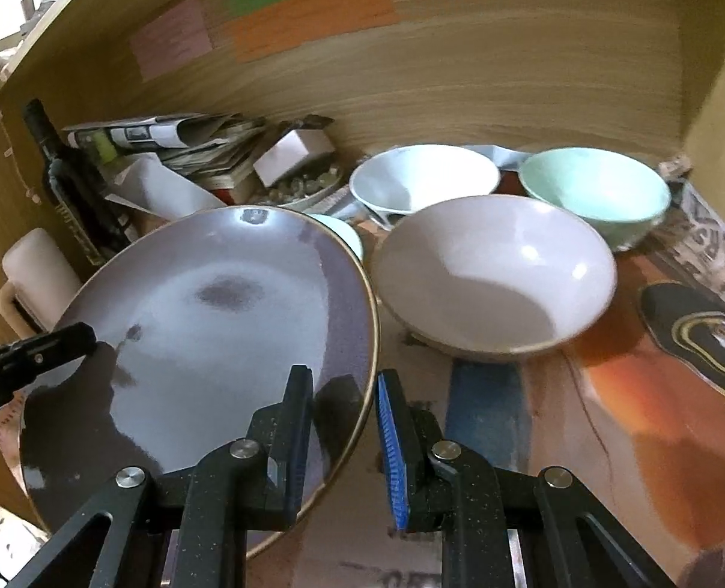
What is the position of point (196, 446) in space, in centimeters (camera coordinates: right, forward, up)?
(-6.8, 13.4, -6.4)

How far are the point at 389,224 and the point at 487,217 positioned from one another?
0.093m

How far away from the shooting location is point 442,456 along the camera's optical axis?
0.077m

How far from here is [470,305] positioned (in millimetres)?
267

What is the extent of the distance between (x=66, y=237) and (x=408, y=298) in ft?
1.575

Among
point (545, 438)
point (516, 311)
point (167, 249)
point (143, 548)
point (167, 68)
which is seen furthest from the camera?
point (167, 68)

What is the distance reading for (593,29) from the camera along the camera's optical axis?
0.245 metres

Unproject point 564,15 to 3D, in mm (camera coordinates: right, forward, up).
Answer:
(207, 248, 273)

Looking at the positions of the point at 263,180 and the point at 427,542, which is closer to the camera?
the point at 427,542

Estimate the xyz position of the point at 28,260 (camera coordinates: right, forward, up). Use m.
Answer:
(-0.394, 0.305, 0.039)

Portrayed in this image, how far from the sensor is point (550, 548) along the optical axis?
0.173ft

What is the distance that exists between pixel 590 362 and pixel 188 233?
26.0cm

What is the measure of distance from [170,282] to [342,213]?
230mm

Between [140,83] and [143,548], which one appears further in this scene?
[140,83]

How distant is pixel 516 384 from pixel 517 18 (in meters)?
0.340

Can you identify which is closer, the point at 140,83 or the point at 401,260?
the point at 401,260

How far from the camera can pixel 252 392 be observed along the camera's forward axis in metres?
0.146

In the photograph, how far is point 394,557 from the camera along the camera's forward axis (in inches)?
5.79

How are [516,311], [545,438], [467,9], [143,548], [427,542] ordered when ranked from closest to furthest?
1. [143,548]
2. [427,542]
3. [545,438]
4. [516,311]
5. [467,9]

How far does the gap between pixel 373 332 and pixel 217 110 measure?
46.0 centimetres

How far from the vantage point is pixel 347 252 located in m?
0.157

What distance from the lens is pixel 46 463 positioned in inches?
4.65

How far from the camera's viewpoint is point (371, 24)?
32.1 centimetres
